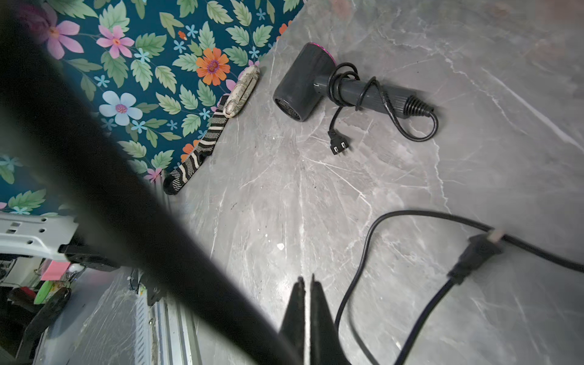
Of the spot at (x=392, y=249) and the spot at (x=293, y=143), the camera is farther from the spot at (x=293, y=143).
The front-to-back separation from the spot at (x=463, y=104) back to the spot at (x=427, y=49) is 67 millimeters.
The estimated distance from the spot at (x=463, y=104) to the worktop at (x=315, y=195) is 216 millimeters.
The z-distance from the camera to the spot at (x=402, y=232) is 228 millimeters.
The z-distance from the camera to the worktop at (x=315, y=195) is 314 millimeters.
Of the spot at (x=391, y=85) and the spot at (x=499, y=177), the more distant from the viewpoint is the spot at (x=391, y=85).
